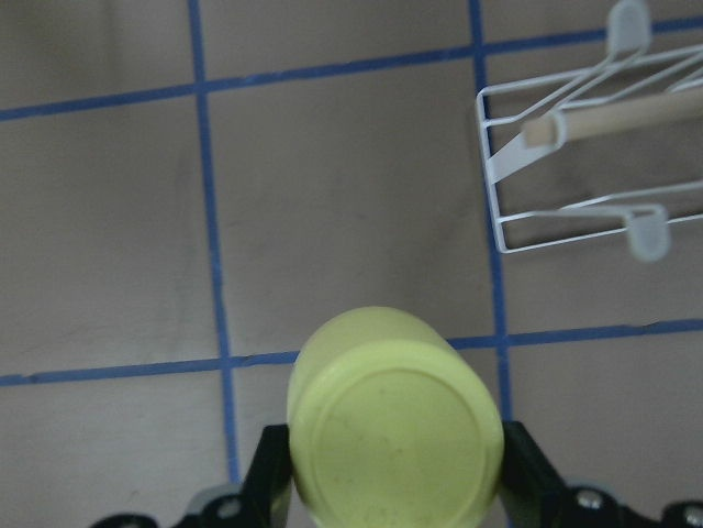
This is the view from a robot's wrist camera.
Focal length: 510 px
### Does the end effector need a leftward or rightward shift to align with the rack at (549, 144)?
right

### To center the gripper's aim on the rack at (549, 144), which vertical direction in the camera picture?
up

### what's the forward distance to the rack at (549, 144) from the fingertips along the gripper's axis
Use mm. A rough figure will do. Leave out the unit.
105

